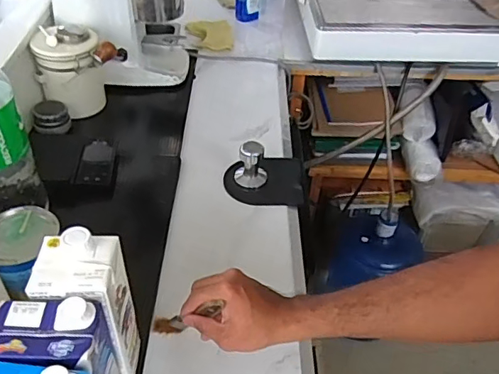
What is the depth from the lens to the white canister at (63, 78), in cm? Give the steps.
Opposite edges: (74, 25), (74, 120)
Actual span parallel to the image plane ~ 19.1 cm
Span in the image = 120 - 25 = 95 px
Focal length ~ 500 px
Depth = focal length * actual span / span in the image = 500 * 19.1 / 95 = 100.5 cm
